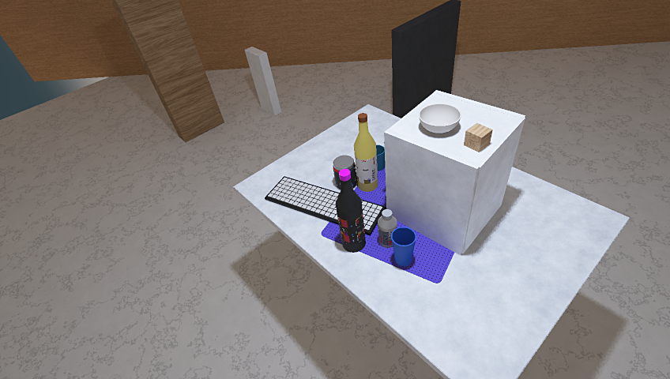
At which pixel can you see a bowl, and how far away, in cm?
[439, 118], 102.1 cm

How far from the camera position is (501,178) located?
42.16 inches

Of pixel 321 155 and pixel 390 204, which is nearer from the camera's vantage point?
pixel 390 204

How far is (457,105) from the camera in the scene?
1071 mm

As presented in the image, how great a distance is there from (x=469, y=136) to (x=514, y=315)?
47.7 cm

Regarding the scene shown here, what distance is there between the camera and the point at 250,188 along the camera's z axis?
143.8 centimetres

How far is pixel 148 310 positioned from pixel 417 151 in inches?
70.56

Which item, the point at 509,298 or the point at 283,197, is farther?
the point at 283,197

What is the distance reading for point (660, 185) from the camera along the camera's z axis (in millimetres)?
2217

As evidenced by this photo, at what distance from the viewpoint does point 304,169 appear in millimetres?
1483

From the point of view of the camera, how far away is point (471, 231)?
1064 mm

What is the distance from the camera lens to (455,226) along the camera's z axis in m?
1.04

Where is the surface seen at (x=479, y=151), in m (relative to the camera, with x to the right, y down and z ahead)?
(0.357, -0.093, 0.908)

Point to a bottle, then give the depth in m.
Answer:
(365, 156), 1.232 m

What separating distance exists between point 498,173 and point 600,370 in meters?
1.16

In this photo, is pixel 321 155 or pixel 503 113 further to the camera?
pixel 321 155

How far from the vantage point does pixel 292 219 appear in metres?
1.29

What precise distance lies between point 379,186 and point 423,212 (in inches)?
11.08

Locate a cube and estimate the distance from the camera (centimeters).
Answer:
(477, 137), 88.8 centimeters

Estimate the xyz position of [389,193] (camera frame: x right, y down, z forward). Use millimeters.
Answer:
(174, 11, 1165)
